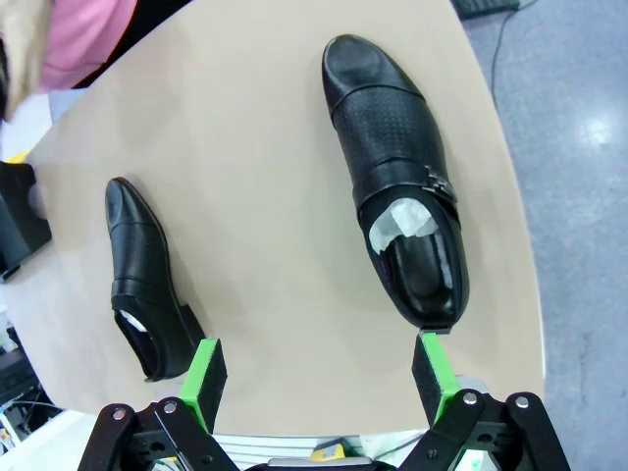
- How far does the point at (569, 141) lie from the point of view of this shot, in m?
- ~0.955 m
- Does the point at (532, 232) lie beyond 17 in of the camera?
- yep
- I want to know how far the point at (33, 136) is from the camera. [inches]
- ~75.1 in
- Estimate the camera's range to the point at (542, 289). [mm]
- ~1092 mm
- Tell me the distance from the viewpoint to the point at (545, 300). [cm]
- ~109.3 cm
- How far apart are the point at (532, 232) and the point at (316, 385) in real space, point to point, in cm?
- ~100.9 cm
